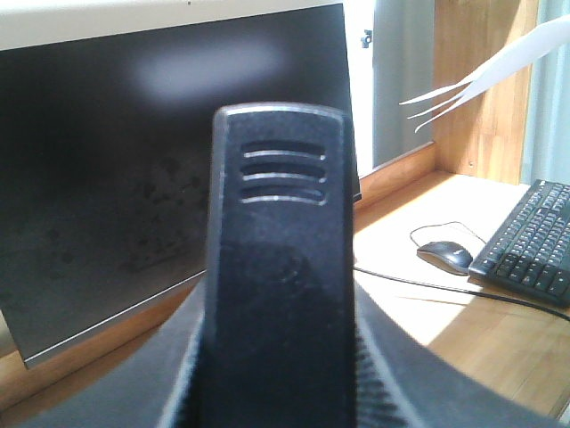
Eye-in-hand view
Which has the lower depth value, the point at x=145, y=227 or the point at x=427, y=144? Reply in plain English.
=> The point at x=145, y=227 is closer.
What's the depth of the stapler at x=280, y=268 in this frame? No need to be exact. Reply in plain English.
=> The stapler at x=280, y=268 sits about 8 cm away.
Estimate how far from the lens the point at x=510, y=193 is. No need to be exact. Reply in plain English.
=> It's roughly 101 cm from the lens.
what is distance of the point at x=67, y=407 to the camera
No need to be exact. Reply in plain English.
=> The point at x=67, y=407 sits about 6 cm away.
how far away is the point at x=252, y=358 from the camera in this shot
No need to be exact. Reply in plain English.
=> It's about 8 cm away.
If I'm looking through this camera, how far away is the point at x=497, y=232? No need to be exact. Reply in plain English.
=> Around 83 cm.
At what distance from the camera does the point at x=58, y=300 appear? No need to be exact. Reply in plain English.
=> About 48 cm from the camera.
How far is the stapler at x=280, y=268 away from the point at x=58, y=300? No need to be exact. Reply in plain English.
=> 47 cm
